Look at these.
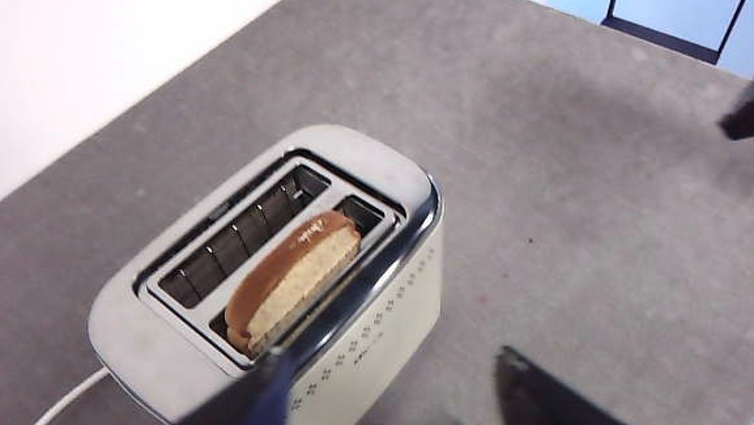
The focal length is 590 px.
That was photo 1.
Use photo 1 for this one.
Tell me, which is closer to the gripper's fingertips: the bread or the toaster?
the bread
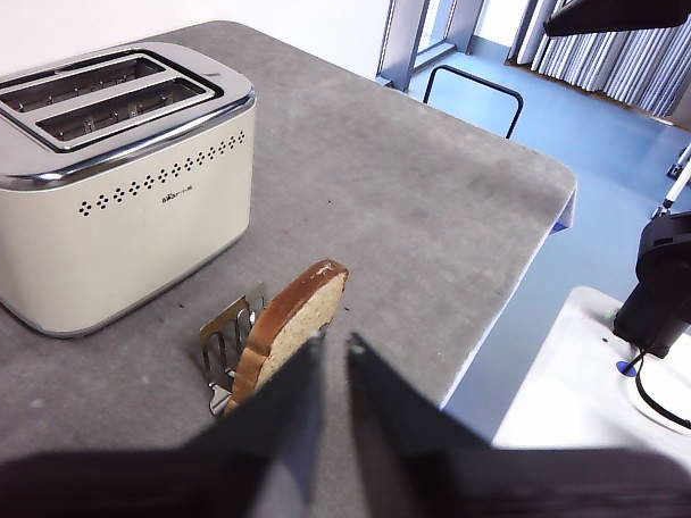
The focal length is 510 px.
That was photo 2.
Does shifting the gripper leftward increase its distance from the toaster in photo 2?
no
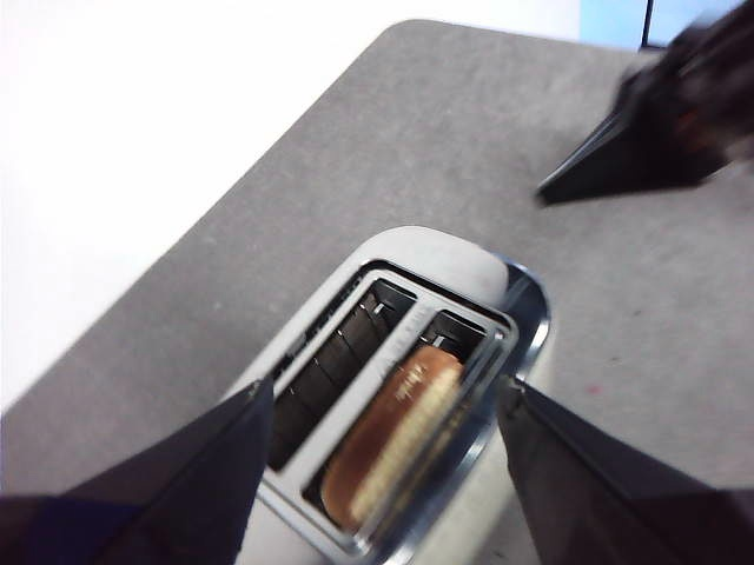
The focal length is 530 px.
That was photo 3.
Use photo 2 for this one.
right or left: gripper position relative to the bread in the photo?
right
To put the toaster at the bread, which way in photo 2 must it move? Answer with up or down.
down
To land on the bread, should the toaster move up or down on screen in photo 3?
down
